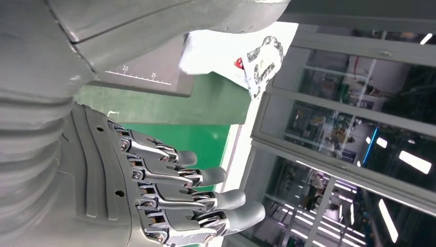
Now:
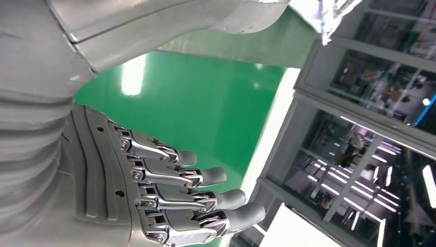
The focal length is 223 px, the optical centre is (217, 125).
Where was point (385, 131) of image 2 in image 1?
[337, 172]
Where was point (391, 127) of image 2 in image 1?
[341, 167]
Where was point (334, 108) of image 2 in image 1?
[289, 154]
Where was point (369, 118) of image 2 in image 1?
[321, 161]
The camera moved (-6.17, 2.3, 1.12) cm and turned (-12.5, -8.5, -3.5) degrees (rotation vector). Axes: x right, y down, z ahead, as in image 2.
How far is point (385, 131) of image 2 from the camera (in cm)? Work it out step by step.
In image 1: (337, 172)
Lens distortion: small
With the camera's turn undone = (337, 172) rotated by (12.5, 8.5, 3.5) degrees = (378, 133)
Disparity in x = 378 - 385 = -7 px, too small to triangulate
Depth by eye ≈ 197.3 cm
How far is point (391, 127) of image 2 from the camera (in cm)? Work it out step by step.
In image 1: (341, 167)
Lens distortion: small
With the camera's turn undone = (341, 167) rotated by (12.5, 8.5, 3.5) degrees = (384, 129)
Disparity in x = 384 - 391 = -7 px, too small to triangulate
Depth by eye ≈ 197.8 cm
